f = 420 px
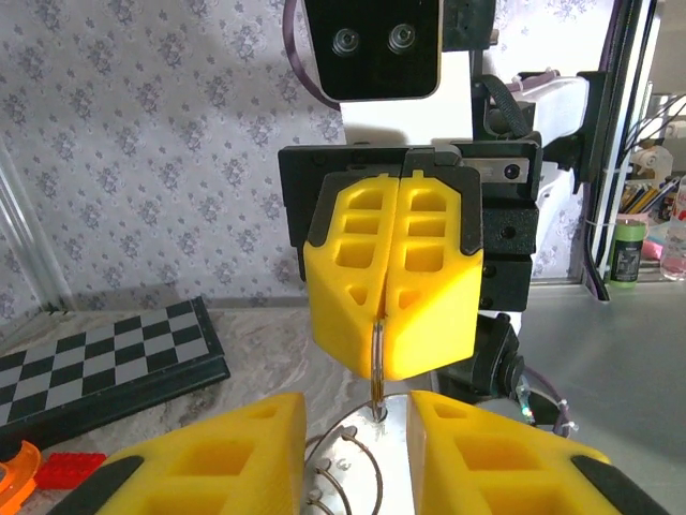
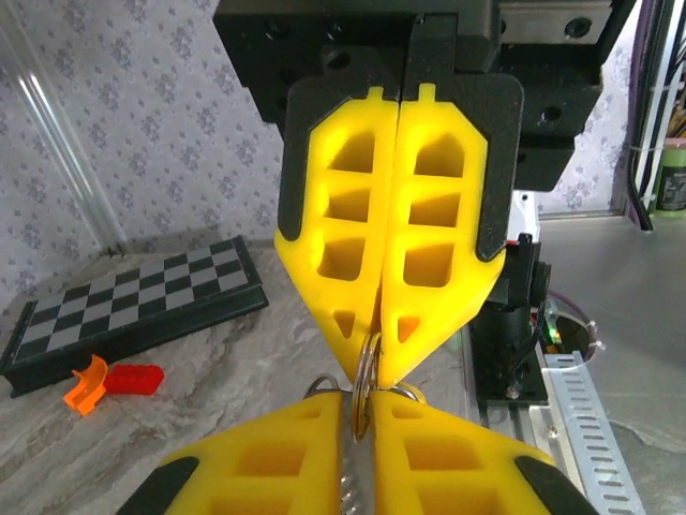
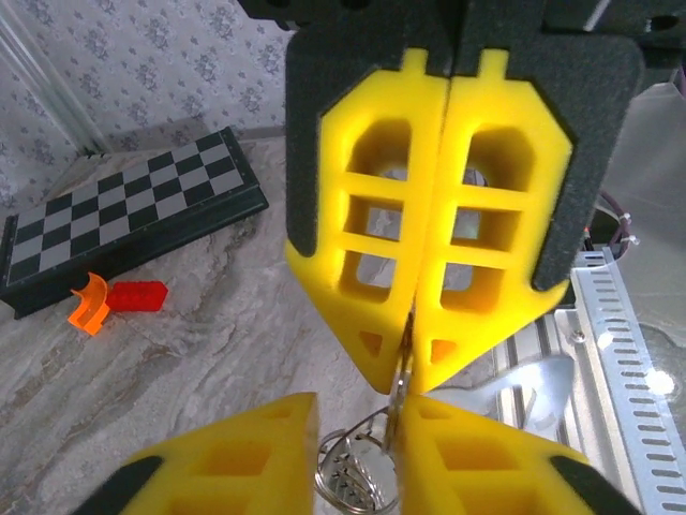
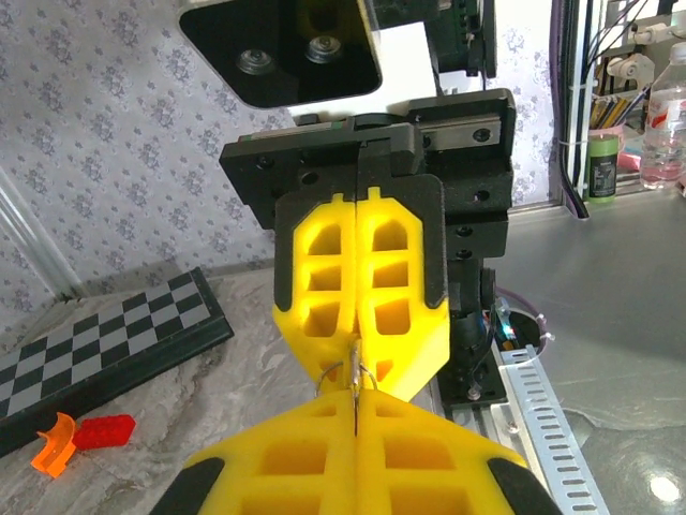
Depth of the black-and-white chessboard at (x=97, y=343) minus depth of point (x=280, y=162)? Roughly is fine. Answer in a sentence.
Compared with point (x=280, y=162), the black-and-white chessboard at (x=97, y=343) is farther from the lens by 482 mm.

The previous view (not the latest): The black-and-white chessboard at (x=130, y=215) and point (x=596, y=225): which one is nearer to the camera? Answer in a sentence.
Of the black-and-white chessboard at (x=130, y=215) and point (x=596, y=225), the lower depth value goes to point (x=596, y=225).

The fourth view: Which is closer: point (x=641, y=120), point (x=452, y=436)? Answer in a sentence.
Between point (x=641, y=120) and point (x=452, y=436), the one that comes first in depth is point (x=452, y=436).

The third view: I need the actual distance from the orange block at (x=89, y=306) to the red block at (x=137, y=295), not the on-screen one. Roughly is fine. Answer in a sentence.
The orange block at (x=89, y=306) and the red block at (x=137, y=295) sit about 64 mm from each other.

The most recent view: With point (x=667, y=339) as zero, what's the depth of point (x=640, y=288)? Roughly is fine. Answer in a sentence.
How much farther point (x=640, y=288) is than point (x=667, y=339) from the camera: 74 mm.

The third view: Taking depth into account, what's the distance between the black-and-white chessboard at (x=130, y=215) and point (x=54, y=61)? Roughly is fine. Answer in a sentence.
The real-world distance between the black-and-white chessboard at (x=130, y=215) and point (x=54, y=61) is approximately 394 mm.

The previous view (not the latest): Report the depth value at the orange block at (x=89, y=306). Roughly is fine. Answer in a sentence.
The z-distance from the camera to the orange block at (x=89, y=306) is 503 mm.

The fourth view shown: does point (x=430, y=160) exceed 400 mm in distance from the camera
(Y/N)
N

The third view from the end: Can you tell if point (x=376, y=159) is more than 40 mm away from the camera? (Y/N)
Y

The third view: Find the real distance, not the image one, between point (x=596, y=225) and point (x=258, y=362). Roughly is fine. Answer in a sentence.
The vector from point (x=596, y=225) to point (x=258, y=362) has a length of 396 mm.

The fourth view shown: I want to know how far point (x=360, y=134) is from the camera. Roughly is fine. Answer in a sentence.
Seen from the camera, point (x=360, y=134) lies at a depth of 137 mm.

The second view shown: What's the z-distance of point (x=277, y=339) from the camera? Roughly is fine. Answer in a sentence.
The photo places point (x=277, y=339) at a depth of 570 mm.

